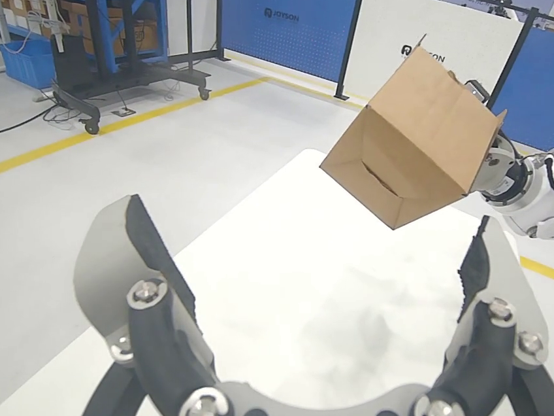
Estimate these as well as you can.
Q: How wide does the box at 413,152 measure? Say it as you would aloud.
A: Three inches.
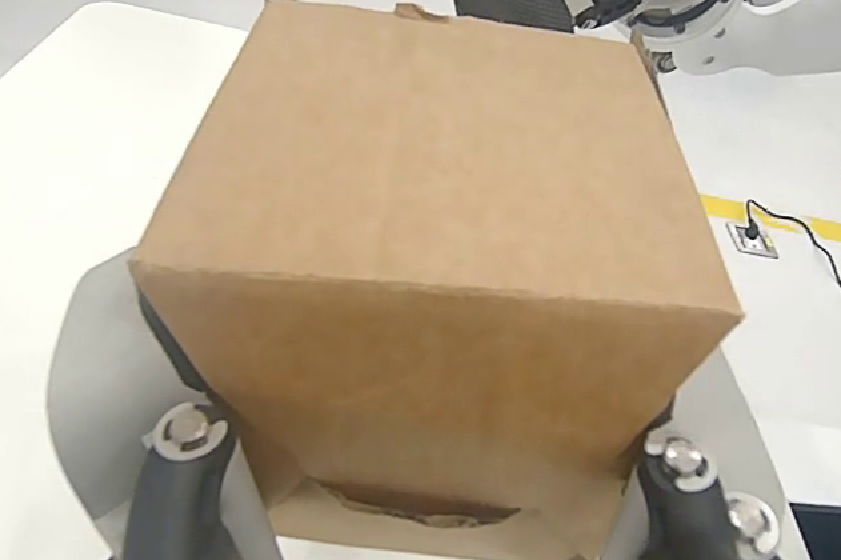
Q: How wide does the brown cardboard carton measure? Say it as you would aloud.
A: Three inches.
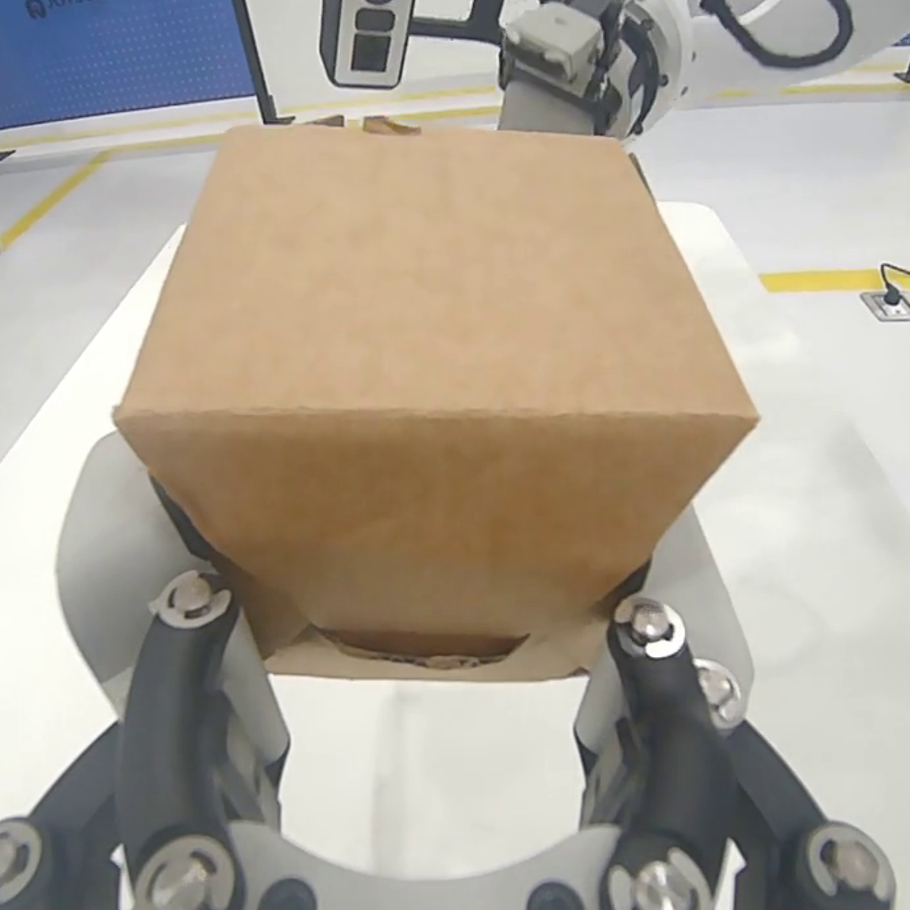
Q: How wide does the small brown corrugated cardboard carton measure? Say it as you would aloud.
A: Three inches.
